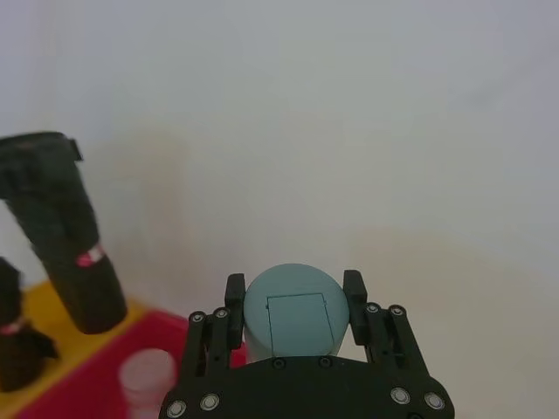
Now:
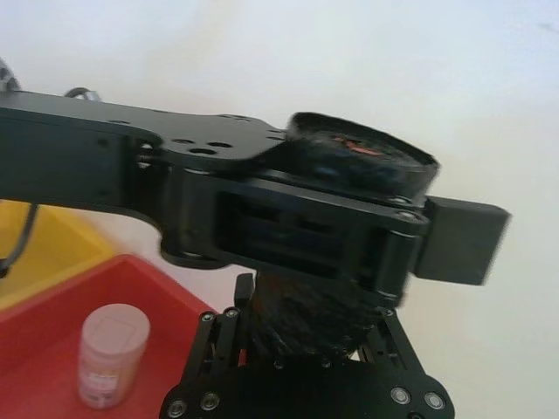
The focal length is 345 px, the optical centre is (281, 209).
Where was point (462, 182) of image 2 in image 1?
[360, 165]
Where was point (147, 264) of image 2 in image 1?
[168, 315]
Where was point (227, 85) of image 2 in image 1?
[176, 155]
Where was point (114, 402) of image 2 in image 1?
out of view
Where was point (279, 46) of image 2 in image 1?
[199, 114]
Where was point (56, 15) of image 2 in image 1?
hidden
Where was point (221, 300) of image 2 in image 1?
hidden
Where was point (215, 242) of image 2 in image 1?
moved
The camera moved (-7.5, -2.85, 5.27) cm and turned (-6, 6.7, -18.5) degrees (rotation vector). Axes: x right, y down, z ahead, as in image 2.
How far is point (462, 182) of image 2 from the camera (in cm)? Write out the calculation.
Same point in image 1: (360, 165)
Lens distortion: small
Without the rotation = (360, 165) rotated by (6, -6.7, 18.5) degrees = (335, 151)
Parallax in x = 335 - 462 = -127 px
Pixels from centre = 335 - 281 = 54 px
Depth = (focal length * move right - pixels from centre * move ahead) / parallax = (345 * (-7.5) - 54 * 5.27) / (-127) = (-2587.5 - 284.58) / (-127) = -2872.08 / (-127) = 22.6 cm
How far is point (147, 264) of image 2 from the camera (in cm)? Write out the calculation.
Same point in image 1: (168, 315)
Lens distortion: small
Without the rotation = (168, 315) rotated by (6, -6.7, 18.5) degrees = (101, 233)
Parallax in x = 101 - 147 = -46 px
Pixels from centre = 101 - 281 = -180 px
Depth = (focal length * move right - pixels from centre * move ahead) / parallax = (345 * (-7.5) - (-180) * 5.27) / (-46) = (-2587.5 - (-948.6)) / (-46) = -1638.9 / (-46) = 35.6 cm
